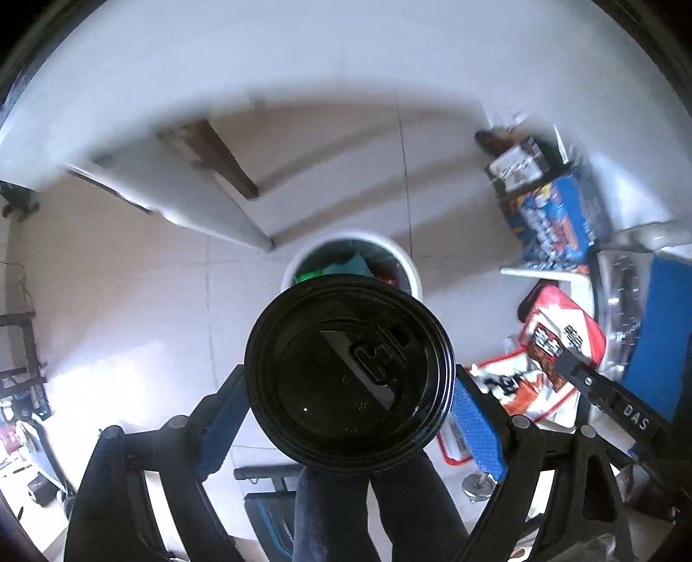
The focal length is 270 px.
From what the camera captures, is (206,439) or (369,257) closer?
(206,439)

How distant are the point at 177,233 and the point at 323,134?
1.798 ft

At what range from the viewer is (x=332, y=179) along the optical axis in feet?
2.362

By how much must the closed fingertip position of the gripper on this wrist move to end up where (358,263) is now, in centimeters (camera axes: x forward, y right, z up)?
(43.0, 2.0, 10.1)

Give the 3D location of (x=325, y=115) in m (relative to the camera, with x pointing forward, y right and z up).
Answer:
(0.711, -0.076, 0.583)

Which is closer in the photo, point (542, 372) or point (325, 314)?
point (325, 314)

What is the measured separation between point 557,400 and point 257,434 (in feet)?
2.700

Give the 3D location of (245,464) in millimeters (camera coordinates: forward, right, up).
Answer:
(720, -356, -577)

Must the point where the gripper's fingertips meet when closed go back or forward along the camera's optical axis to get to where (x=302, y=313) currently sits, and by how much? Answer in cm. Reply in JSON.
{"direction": "back", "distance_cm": 2.4}

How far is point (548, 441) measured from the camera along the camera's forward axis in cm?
5.7

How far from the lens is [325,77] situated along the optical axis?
27.75 inches

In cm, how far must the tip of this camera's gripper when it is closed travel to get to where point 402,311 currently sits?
4.3

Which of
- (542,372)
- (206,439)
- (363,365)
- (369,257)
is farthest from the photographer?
(369,257)

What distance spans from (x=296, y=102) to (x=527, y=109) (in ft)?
2.968

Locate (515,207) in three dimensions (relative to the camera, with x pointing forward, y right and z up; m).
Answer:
(0.690, 0.530, 0.279)

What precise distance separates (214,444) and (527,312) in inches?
37.94

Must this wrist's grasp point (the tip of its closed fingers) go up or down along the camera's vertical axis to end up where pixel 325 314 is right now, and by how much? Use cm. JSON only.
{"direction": "up", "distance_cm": 2.7}

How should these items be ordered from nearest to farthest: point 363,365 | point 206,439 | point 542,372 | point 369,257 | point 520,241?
1. point 206,439
2. point 363,365
3. point 542,372
4. point 369,257
5. point 520,241

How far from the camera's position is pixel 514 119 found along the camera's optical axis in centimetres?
72.6

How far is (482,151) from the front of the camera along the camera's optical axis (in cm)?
75.7

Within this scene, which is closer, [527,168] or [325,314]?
[325,314]

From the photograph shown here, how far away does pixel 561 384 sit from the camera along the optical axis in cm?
13.7

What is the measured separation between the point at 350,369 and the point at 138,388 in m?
0.999

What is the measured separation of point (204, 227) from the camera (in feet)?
1.020

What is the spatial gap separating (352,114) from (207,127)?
0.537m

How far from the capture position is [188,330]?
69.6 centimetres

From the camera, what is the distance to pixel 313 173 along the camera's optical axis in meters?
0.715
